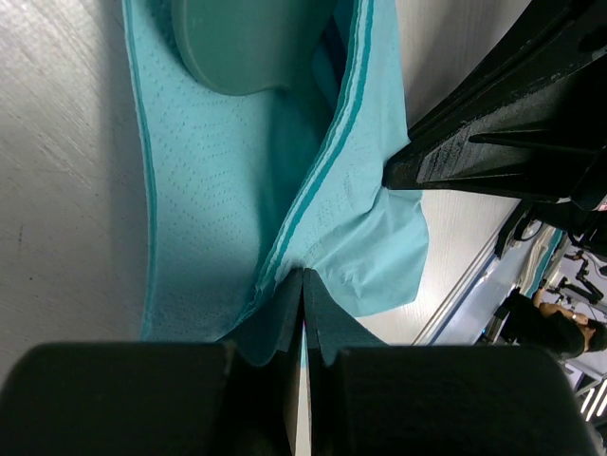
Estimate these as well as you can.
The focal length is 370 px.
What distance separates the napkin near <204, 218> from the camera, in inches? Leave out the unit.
4.1
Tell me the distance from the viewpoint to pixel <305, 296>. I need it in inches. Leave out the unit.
4.5
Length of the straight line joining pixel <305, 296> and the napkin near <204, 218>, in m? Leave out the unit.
0.037
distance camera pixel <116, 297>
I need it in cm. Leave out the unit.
9.9
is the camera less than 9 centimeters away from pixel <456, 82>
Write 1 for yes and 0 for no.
0
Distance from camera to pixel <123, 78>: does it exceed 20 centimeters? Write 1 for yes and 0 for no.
0
